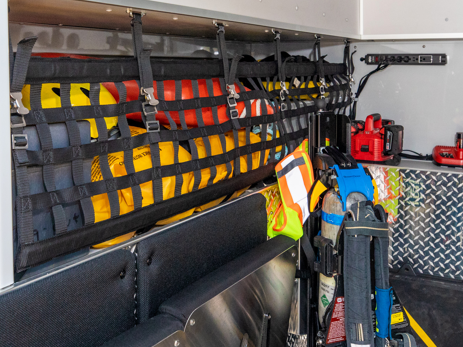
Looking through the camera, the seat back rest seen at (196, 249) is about 1.3 m away.
